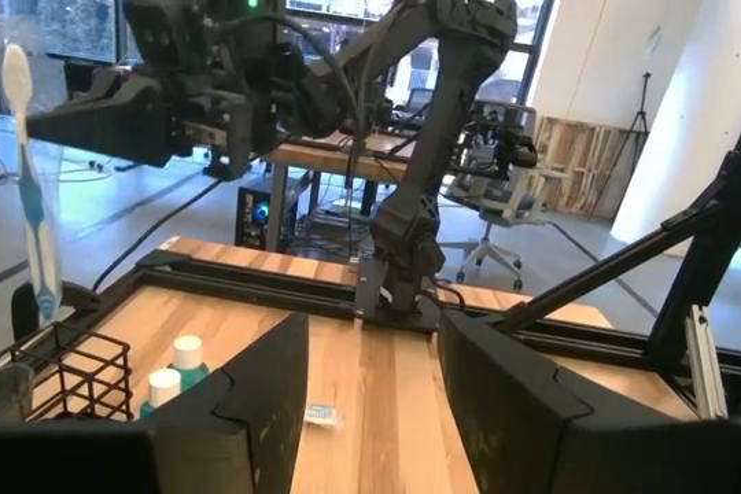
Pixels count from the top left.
To spot the toothbrush at x=43, y=261 near the end of an edge-to-edge sweep of the photo, should the sweep begin at the left or right edge? Answer: Right.
Measuring the gap starting at the toothbrush at x=43, y=261 and ending at the gripper, which direction would the ruler point, from the camera's view, right or left? Answer: Right.
If the bottle at x=190, y=364 were pushed to the left in the image, would it end up nearer the photo's centre? Answer: No.
In a y-up frame laid over the photo, is the y component of the offset vector from the toothbrush at x=43, y=261 toward the bottle at x=190, y=364 positive or negative? Answer: Negative.
